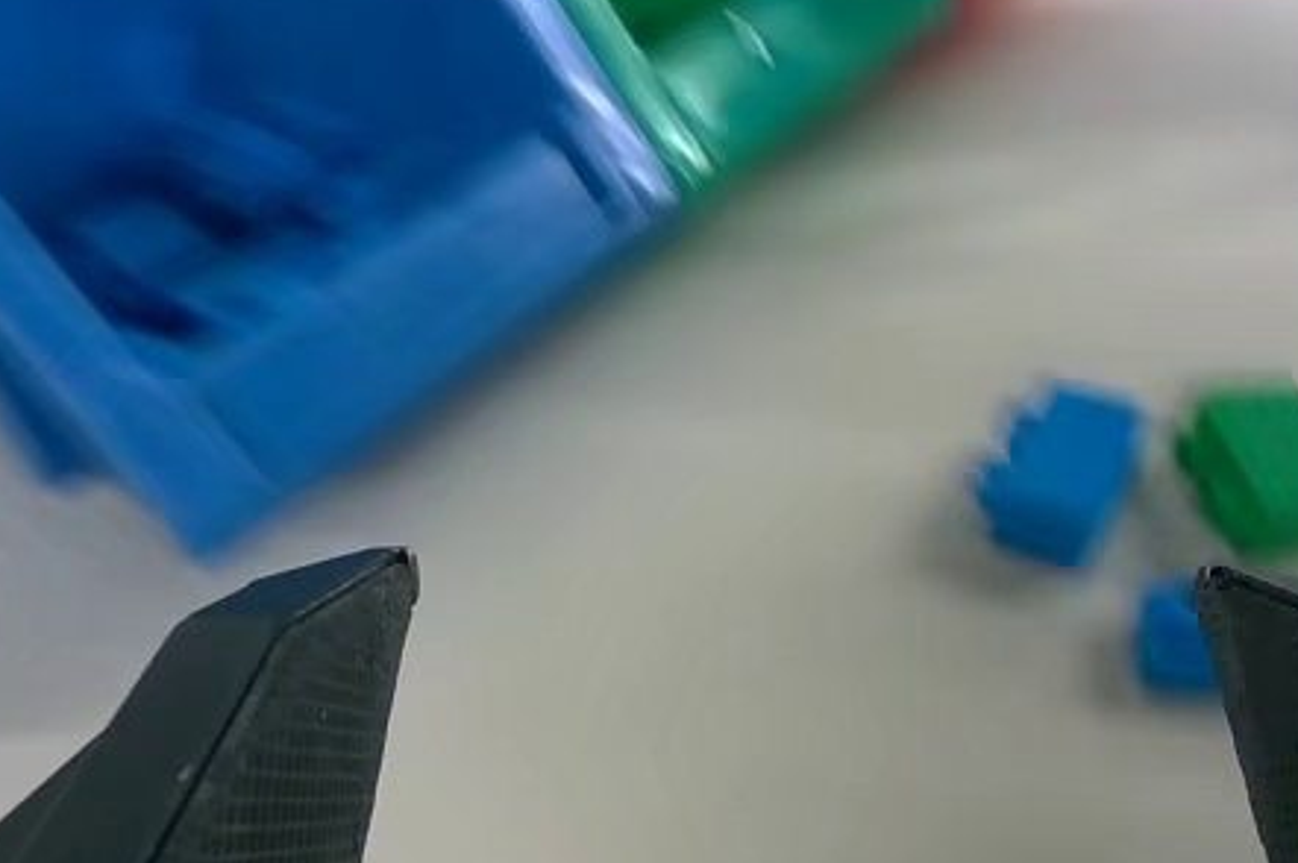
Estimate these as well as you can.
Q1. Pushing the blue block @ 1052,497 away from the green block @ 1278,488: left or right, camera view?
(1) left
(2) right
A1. (1)

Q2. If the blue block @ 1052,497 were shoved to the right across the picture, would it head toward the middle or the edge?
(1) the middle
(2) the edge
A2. (2)

